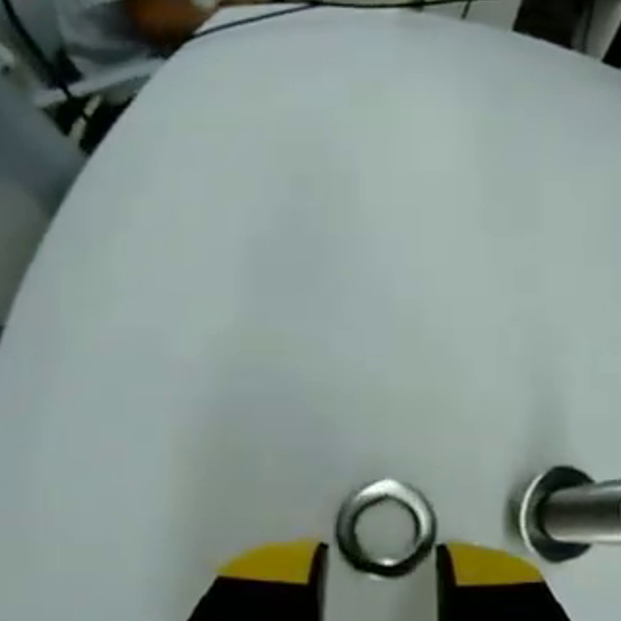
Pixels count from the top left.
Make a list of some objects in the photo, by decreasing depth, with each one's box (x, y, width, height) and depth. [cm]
silver metal ring: [335, 480, 102, 98]; 13.9 cm
silver metal ring: [511, 466, 81, 97]; 12.9 cm

